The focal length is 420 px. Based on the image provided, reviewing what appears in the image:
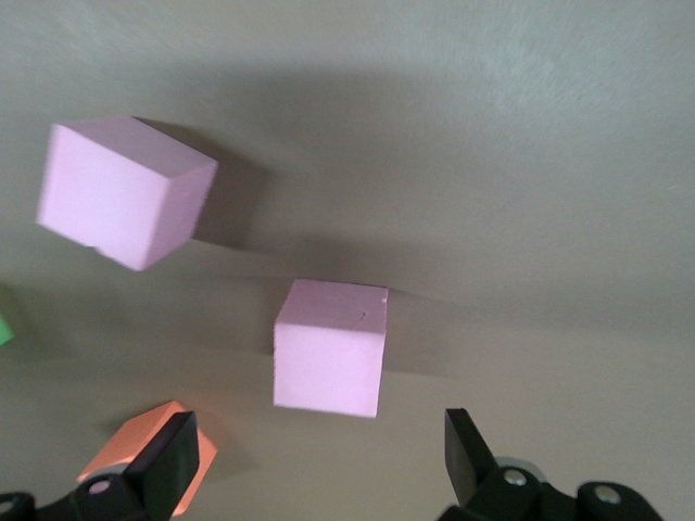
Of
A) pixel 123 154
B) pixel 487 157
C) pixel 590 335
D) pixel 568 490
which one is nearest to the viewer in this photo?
pixel 123 154

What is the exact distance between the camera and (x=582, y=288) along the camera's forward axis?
10.52 inches

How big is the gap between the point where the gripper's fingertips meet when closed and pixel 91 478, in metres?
0.081

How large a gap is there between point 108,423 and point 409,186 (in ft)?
1.117

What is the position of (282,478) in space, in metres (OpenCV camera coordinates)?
(-0.060, 0.192, 0.371)

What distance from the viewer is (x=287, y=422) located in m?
0.346

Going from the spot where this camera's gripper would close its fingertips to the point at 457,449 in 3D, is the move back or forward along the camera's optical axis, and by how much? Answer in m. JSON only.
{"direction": "back", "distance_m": 0.035}

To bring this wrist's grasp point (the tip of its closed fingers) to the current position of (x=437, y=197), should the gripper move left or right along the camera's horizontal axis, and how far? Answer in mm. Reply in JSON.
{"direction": "right", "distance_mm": 64}

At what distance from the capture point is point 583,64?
220 millimetres

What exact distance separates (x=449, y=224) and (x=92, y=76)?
0.240 meters

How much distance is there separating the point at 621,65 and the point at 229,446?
39.1 cm

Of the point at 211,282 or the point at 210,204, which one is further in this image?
the point at 211,282

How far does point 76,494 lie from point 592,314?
284 mm

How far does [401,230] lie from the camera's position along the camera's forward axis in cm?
27.0

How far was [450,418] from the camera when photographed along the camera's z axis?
5.52 inches

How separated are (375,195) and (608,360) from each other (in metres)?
0.195

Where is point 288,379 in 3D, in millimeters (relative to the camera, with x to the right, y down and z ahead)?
(-37, 70, 252)

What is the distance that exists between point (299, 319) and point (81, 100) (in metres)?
0.198

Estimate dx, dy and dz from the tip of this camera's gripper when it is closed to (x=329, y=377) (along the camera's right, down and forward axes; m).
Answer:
(-0.001, 0.008, 0.083)

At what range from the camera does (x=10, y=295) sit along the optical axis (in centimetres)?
33.5

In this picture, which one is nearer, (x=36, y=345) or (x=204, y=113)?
(x=204, y=113)

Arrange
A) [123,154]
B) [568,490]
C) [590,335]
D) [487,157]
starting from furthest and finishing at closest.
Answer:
[568,490] > [590,335] > [487,157] > [123,154]

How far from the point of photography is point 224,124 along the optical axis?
0.259 metres

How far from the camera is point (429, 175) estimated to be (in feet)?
0.833

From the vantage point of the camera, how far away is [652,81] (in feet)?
0.716

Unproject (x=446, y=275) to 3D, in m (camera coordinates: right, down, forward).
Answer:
(0.064, 0.009, 0.277)
